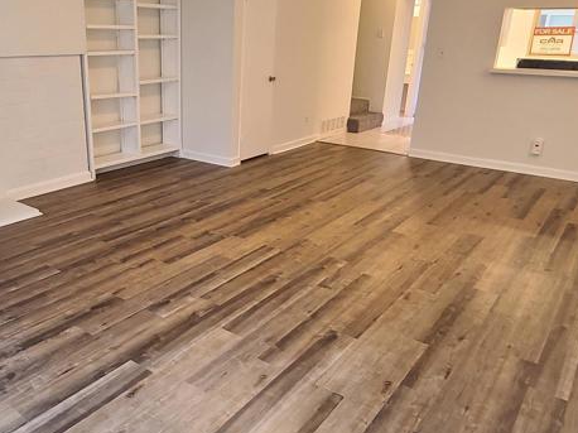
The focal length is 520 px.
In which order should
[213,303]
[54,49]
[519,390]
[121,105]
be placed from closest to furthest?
[519,390] → [213,303] → [54,49] → [121,105]

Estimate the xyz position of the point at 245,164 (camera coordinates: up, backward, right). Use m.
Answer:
(0.59, -6.08, -0.57)

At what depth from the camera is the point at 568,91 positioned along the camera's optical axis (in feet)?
19.4

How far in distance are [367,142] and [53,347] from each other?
233 inches

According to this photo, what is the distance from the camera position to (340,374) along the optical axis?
95.0 inches

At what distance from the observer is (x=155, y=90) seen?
6041mm

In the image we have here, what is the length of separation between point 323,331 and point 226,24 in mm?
3940

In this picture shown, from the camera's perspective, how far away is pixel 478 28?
614cm

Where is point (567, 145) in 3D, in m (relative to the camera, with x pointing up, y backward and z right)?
(0.71, -6.01, 2.79)

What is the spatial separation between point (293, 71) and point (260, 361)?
4986mm

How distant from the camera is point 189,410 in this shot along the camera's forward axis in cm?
206

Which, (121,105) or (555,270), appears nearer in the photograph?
(555,270)

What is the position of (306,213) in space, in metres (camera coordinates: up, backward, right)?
(0.01, -4.56, 0.10)

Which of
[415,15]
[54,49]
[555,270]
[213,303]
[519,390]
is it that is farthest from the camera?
[415,15]

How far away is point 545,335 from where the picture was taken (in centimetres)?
294

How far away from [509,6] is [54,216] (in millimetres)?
5069

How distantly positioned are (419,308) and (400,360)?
58 centimetres

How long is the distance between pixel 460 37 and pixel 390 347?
463 centimetres

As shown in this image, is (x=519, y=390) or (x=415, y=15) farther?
(x=415, y=15)

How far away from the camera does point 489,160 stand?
6.43 metres

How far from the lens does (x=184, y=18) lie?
5.77 metres

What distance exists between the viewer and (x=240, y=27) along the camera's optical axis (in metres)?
5.59

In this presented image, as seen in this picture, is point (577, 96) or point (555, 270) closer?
point (555, 270)
